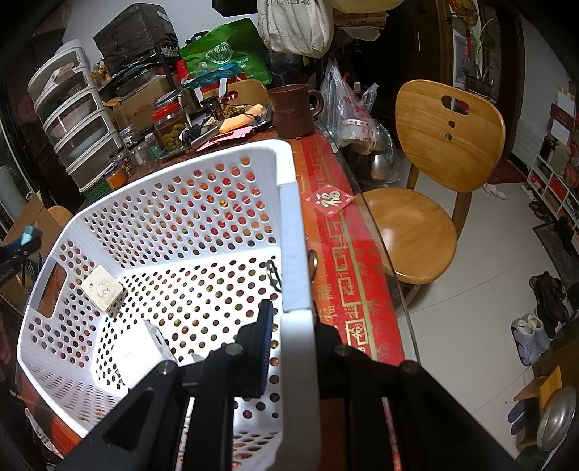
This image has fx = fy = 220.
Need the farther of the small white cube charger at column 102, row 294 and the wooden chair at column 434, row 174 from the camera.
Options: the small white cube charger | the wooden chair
the wooden chair

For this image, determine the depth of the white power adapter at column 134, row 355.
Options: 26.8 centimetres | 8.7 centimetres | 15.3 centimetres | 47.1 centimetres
15.3 centimetres

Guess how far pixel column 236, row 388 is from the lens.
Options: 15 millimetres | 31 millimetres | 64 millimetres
64 millimetres

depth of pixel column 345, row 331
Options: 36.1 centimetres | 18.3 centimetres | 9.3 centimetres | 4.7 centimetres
18.3 centimetres

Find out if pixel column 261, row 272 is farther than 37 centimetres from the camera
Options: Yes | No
No

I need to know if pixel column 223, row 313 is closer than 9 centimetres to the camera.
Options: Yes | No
No

